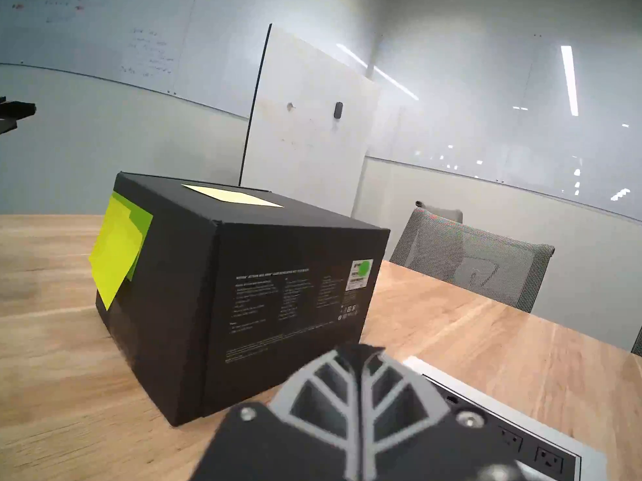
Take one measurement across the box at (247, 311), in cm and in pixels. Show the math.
Physical size ≈ 25.6 cm
Edges: (117, 291), (361, 330)
Apparent size = √((361 − 117)² + (330 − 291)²) = 247 px
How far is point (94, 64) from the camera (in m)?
1.35
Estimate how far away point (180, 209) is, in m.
0.21
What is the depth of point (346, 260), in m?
0.31
